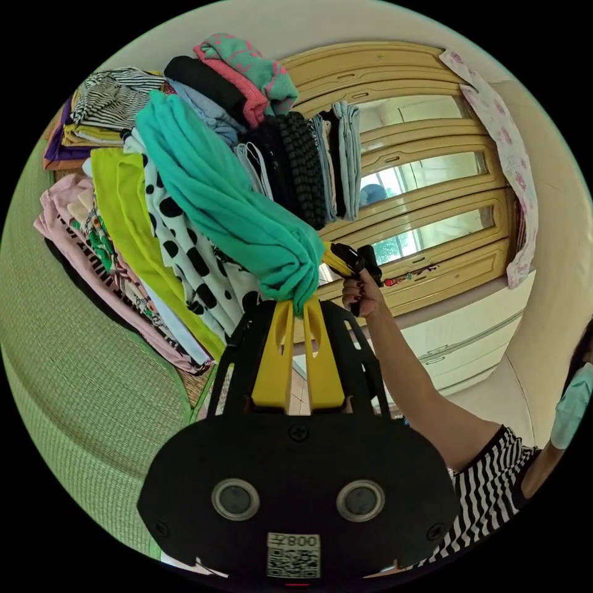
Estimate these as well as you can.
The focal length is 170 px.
The scene depth at the spot at 344,391 is 65 millimeters.
Relative to the camera, the spot at 372,158 sits at a depth of 648 millimeters.
The 3D distance between the spot at 404,208 and the spot at 390,183 comes to 152 millimeters.
From the lens, the spot at 257,320 is about 99 millimeters away.
The 3D distance between the spot at 257,320 and the spot at 372,158 comes to 993 millimeters.
The spot at 322,356 is at a depth of 80 millimeters.
The spot at 390,183 sits 726 millimeters from the camera.
distance from the spot at 328,178 to the spot at 322,356 is roughly 502 millimeters
